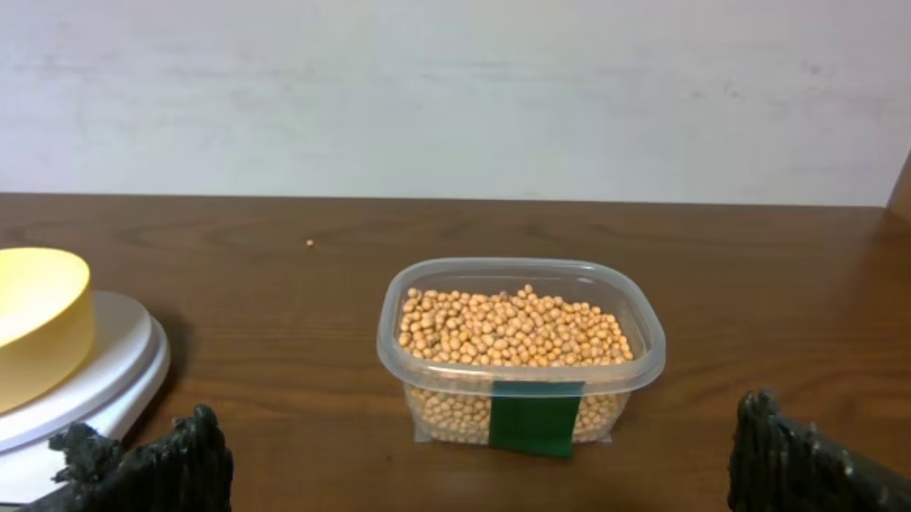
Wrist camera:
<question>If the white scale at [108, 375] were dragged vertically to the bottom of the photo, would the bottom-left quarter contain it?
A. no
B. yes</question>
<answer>B</answer>
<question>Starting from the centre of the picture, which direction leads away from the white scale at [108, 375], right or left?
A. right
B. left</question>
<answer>A</answer>
